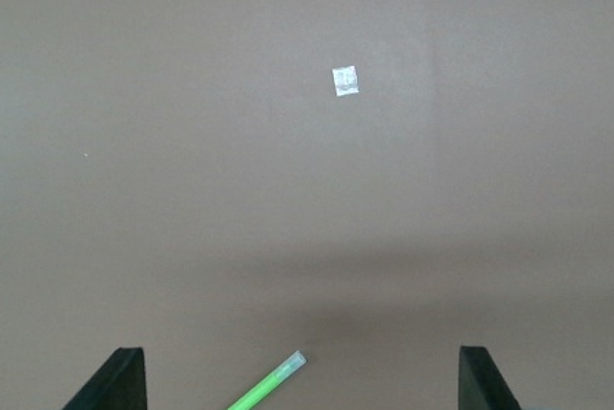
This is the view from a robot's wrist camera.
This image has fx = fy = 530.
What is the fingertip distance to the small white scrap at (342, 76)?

434 mm.

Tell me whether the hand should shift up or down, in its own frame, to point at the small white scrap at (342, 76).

Up.

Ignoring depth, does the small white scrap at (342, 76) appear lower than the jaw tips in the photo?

No.

